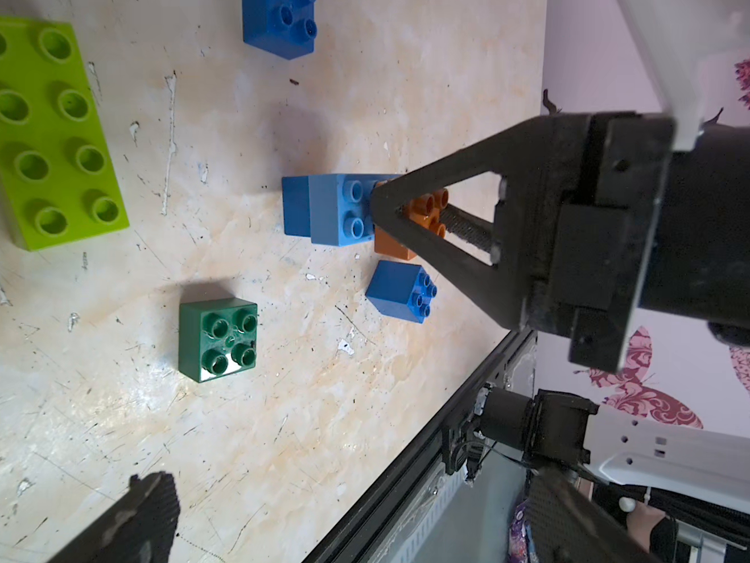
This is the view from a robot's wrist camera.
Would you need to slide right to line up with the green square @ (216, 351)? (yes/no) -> no
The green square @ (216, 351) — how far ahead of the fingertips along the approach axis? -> Approx. 3.2 inches.
